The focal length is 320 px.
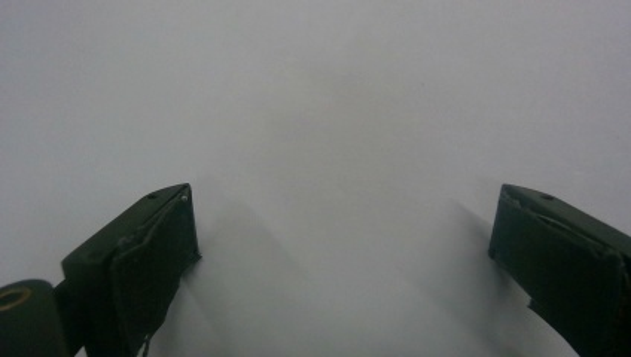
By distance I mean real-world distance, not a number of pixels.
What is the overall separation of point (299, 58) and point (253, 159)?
0.053m

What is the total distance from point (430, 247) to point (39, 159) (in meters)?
0.154

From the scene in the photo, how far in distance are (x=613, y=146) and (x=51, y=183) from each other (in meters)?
0.221

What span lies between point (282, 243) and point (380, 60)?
0.301 ft

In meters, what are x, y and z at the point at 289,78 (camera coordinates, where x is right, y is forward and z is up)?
(-0.011, 0.142, 0.044)

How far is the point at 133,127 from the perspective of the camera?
133 millimetres

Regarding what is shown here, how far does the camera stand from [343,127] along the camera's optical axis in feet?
0.434

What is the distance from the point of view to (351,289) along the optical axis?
0.354 feet

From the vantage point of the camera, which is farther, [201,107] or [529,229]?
[201,107]

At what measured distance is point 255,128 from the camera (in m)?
0.132

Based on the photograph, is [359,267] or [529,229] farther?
[359,267]

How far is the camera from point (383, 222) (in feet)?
0.383

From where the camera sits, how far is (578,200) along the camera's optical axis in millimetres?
119

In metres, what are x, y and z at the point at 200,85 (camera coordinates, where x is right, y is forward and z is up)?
(-0.050, 0.141, 0.041)

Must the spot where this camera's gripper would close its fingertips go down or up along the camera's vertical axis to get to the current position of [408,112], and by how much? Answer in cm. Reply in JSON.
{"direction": "up", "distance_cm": 3.4}

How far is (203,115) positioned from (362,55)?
7.5cm

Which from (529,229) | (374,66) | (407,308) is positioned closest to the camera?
(529,229)

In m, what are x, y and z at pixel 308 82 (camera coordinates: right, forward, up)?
(-0.003, 0.141, 0.042)

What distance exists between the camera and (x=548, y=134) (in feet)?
0.425

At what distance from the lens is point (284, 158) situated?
0.417 ft

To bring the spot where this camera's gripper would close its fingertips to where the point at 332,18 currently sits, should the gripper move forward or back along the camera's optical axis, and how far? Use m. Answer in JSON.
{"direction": "forward", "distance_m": 0.040}

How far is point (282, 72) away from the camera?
14.3 cm

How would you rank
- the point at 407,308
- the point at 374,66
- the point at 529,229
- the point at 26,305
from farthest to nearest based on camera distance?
the point at 374,66
the point at 407,308
the point at 529,229
the point at 26,305

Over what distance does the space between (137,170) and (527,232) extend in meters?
0.129

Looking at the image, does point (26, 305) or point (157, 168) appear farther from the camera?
point (157, 168)

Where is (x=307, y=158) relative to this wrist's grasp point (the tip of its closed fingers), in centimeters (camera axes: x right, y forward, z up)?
(-1.2, 1.5, 1.4)

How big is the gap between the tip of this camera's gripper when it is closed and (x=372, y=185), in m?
0.017
